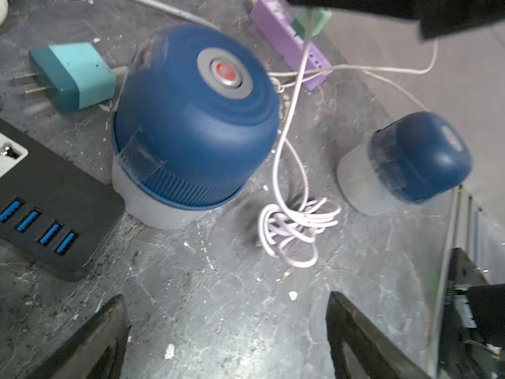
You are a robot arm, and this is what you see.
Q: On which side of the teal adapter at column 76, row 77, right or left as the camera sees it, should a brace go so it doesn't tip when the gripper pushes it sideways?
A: Left.
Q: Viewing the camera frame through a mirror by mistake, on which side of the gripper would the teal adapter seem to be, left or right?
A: Right.
